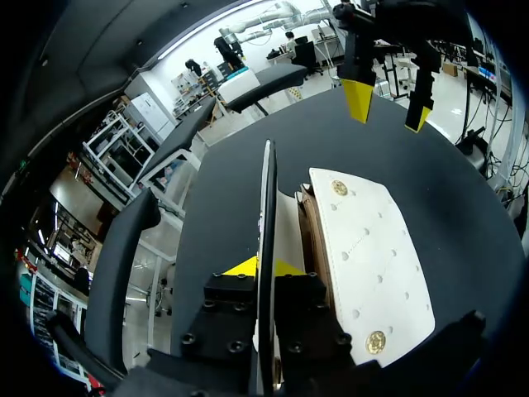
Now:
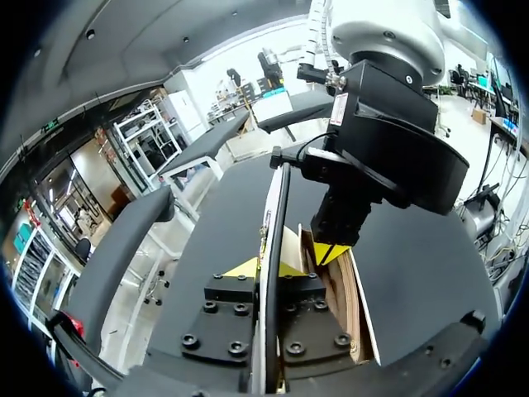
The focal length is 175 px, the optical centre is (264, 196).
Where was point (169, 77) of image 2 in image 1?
[128, 83]
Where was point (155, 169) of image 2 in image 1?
[133, 178]
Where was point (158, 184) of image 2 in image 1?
[139, 192]
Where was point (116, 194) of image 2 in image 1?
[102, 214]
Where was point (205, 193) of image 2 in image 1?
[187, 189]
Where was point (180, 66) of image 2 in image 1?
[138, 69]
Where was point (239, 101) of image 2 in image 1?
[202, 91]
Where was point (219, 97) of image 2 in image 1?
[182, 91]
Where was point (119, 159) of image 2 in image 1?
[95, 177]
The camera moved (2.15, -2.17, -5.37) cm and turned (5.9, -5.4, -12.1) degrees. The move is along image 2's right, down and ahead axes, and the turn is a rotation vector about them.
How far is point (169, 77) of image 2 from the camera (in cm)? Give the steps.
Same point in image 1: (128, 83)
Lens distortion: too large to triangulate
Estimated depth ≈ 421.6 cm
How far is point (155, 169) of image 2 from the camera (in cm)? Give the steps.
Same point in image 1: (133, 178)
Lens distortion: too large to triangulate
Estimated depth ≈ 304.1 cm
